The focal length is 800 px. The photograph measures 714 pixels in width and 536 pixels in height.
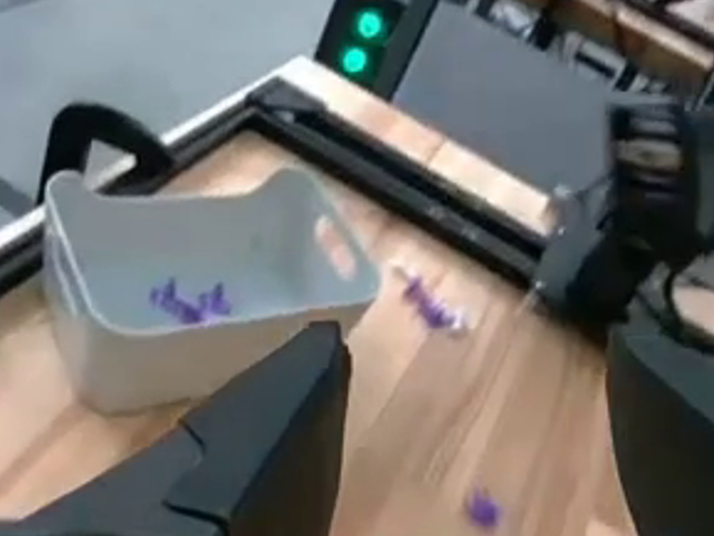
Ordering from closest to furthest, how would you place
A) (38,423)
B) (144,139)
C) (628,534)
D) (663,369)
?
(663,369)
(38,423)
(628,534)
(144,139)

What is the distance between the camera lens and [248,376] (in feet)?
0.285

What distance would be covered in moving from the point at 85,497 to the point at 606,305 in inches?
27.17

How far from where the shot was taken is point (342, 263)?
57.9 centimetres

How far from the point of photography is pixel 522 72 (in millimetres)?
1633

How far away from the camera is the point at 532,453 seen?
0.586 metres

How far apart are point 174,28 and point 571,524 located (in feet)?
7.987

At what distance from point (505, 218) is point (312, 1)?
269.0cm

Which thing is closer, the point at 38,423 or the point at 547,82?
the point at 38,423

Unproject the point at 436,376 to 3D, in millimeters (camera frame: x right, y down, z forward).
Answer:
(61, 82, 611)

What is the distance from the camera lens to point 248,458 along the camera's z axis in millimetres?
69

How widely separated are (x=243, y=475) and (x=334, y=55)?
7.733 ft

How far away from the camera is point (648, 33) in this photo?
1577mm

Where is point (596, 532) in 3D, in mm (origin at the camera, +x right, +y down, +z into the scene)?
(167, 183, 552)

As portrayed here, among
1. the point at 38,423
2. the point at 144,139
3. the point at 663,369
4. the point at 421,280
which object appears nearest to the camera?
the point at 663,369

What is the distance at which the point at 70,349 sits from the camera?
0.485 meters

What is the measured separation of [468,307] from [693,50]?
1176 mm

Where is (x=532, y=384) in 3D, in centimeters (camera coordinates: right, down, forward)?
(14.3, 9.3, 64.4)

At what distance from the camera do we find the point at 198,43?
8.676 ft

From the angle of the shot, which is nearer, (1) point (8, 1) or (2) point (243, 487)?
(2) point (243, 487)

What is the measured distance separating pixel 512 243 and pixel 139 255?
0.362 meters

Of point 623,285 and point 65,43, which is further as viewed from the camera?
point 65,43

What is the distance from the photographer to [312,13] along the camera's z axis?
10.361 ft
